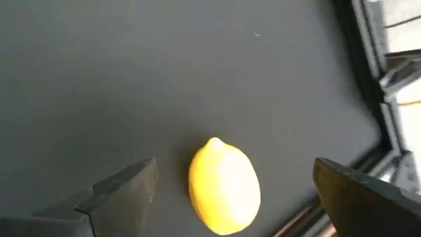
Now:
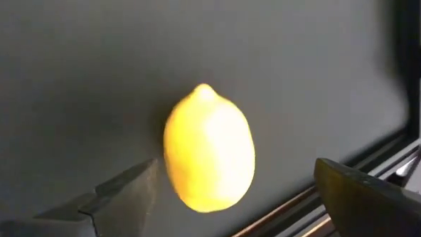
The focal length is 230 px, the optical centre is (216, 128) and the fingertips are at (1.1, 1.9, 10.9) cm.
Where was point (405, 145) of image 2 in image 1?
[383, 157]
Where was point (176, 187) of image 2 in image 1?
[201, 216]
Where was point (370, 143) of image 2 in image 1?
[354, 159]
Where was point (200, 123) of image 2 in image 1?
[215, 167]
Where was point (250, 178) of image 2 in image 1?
[258, 205]
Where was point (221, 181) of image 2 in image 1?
[235, 210]
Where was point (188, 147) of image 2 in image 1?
[208, 186]
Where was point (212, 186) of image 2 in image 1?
[228, 214]
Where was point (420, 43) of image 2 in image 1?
[372, 76]
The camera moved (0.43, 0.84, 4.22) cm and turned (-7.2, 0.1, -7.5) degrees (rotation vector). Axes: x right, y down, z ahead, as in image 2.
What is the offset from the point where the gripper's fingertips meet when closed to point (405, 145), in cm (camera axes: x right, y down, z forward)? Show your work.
Same point in image 1: (383, 157)
Lens distortion: small
With the camera's turn undone = (383, 157) rotated by (7.2, -0.1, 7.5) degrees = (377, 149)
Parallax in x = 377 - 405 = -28 px
Pixels from centre = 377 - 216 = 161 px
Depth = (focal length * move right - pixels from centre * move ahead) / parallax = (230 * 0.43 - 161 * 4.22) / (-28) = (98.9 - 679.42) / (-28) = -580.52 / (-28) = 20.7 cm
Right of the camera ≈ 17.3 cm
Down from the camera ≈ 1.5 cm
From the fingertips = (right, down, depth) - fingertips = (17.3, 1.5, 20.7) - (1.1, 1.9, 10.9) = (16.2, -0.4, 9.8) cm
Between the fingers? no
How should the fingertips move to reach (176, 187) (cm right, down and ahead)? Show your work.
Same point in image 1: (201, 216)
Lens distortion: small
With the camera's turn undone = (201, 216) rotated by (7.2, -0.1, 7.5) degrees = (192, 182)
Parallax in x = 192 - 176 = 16 px
Pixels from centre = 192 - 216 = -24 px
Depth = (focal length * move right - pixels from centre * move ahead) / parallax = (230 * 0.43 - (-24) * 4.22) / 16 = (98.9 - (-101.28)) / 16 = 200.18 / 16 = 12.5 cm
Right of the camera = (x - centre x) * depth / focal length = (176 - 216) * 12.5 / 230 = -2.2 cm
Down from the camera = (y - centre y) * depth / focal length = (187 - 128) * 12.5 / 230 = 3.2 cm
From the fingertips = (right, down, depth) - fingertips = (-2.2, 3.2, 12.5) - (1.1, 1.9, 10.9) = (-3.3, 1.3, 1.6) cm
Between the fingers? no
